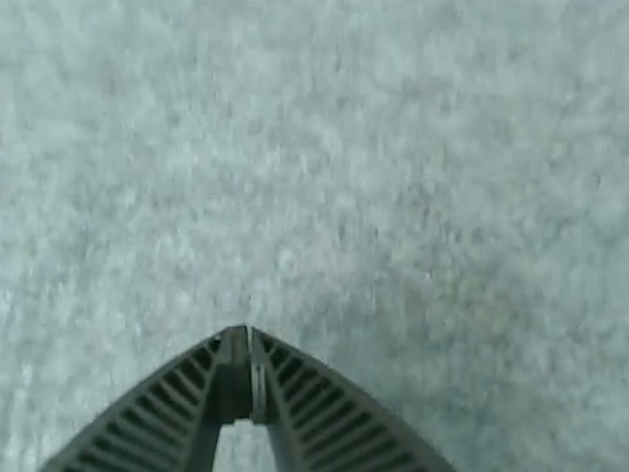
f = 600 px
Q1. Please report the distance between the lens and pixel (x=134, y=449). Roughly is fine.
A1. About 0.09 m.

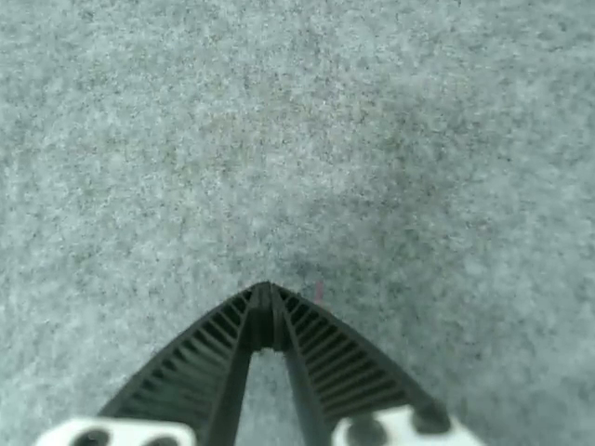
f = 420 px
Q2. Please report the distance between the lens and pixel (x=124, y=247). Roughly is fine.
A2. About 0.16 m.

